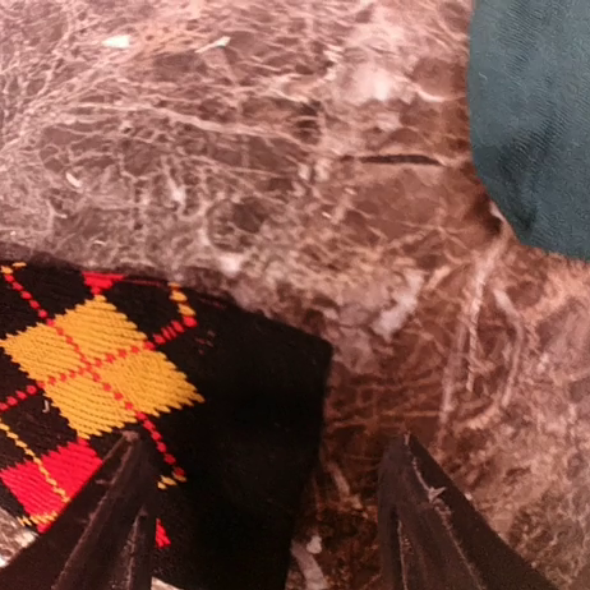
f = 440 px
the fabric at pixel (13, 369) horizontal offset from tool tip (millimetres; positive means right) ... -68
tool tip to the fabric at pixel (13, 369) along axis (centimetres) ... 2.5
